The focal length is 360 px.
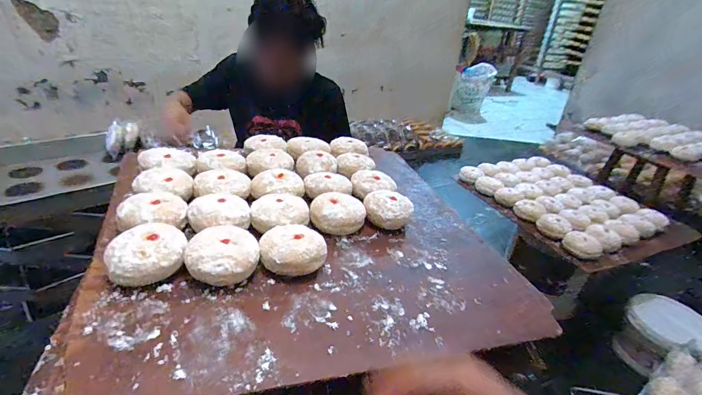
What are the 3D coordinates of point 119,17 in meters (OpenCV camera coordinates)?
(-1.191, -0.927, 1.831)

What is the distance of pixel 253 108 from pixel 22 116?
1.463 m

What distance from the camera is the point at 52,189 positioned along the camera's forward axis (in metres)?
1.038

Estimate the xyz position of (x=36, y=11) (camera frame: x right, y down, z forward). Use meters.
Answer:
(-1.460, -0.862, 1.646)

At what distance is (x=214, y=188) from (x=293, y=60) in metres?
0.704

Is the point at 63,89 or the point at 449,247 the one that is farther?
the point at 63,89

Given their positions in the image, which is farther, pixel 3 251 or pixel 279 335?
pixel 3 251

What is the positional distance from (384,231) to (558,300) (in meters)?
0.913

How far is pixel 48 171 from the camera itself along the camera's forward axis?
106.5 centimetres

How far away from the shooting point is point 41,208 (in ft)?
3.385

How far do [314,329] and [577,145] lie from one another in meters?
2.372

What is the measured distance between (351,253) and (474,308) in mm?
184

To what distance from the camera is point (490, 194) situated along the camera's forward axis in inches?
45.30

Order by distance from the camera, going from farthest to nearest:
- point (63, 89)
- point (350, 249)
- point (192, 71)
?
point (192, 71), point (63, 89), point (350, 249)

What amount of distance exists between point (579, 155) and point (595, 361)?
129.1 cm

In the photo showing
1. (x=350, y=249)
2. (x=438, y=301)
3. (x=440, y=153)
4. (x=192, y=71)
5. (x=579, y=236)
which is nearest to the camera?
(x=438, y=301)

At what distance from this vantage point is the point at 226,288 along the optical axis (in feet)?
1.414

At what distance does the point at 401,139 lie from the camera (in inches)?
91.33

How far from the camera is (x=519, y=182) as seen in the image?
1.228 metres

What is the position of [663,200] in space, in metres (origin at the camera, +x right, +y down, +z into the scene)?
(1.500, 0.013, 1.704)

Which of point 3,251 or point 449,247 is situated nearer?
point 449,247

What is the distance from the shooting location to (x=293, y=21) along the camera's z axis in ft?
3.396

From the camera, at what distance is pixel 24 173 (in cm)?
104.3
